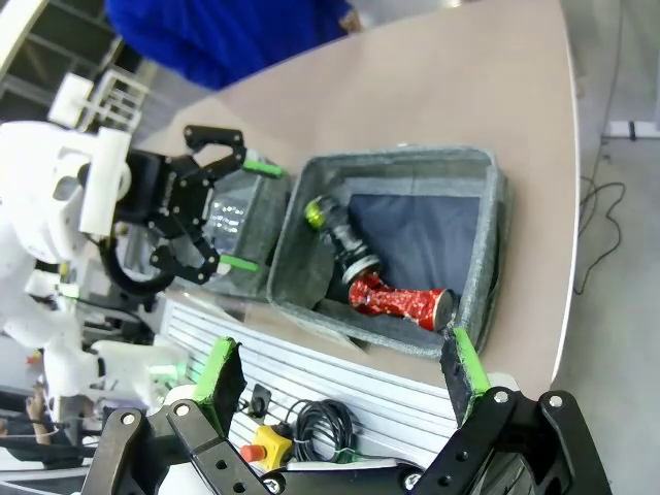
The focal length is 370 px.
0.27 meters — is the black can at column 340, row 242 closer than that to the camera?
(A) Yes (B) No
(B)

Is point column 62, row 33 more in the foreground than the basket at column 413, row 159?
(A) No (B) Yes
(A)

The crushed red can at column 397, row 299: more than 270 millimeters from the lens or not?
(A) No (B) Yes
(B)

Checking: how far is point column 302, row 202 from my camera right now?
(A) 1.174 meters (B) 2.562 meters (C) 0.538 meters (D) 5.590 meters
(C)

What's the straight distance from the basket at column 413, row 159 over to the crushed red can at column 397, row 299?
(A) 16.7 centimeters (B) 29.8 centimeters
(A)

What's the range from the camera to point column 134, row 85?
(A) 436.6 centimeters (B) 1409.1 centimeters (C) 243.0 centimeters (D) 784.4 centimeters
(A)

